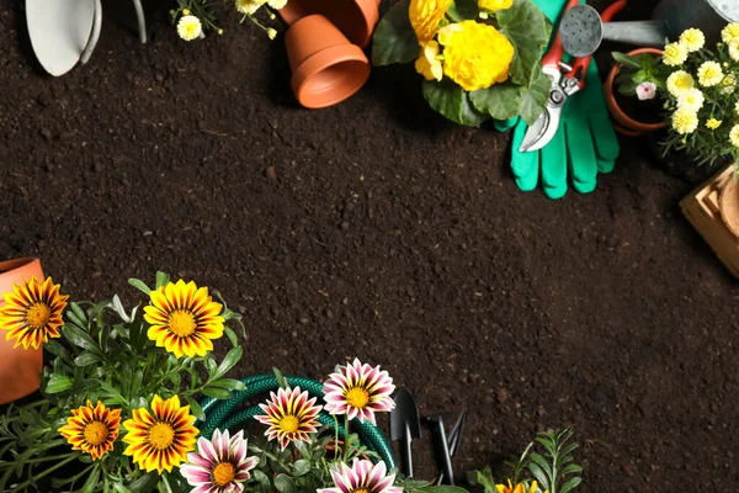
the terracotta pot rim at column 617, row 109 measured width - 0.1 m
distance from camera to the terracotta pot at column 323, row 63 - 1.4 m
